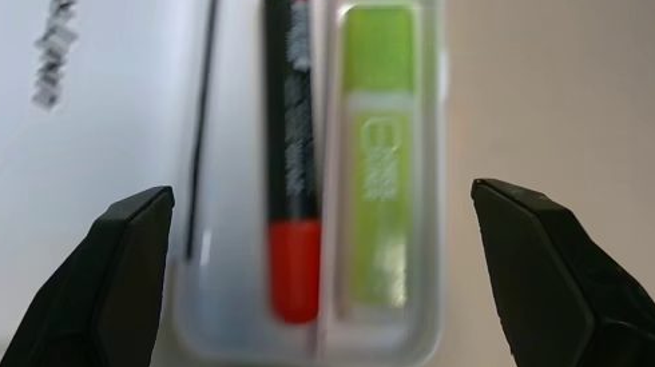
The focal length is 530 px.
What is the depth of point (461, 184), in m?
0.185
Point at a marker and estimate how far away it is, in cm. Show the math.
Pixel: (292, 179)
Edge pixels: (267, 149), (312, 148)
Size in the image = √((312 − 267)² + (149 − 148)²) = 45 px
True size ≈ 1.5 cm
Distance = focal length × true size / size in the image = 530 × 1.5 / 45 = 17.7 cm
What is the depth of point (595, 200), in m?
0.178
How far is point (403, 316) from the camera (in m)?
0.174
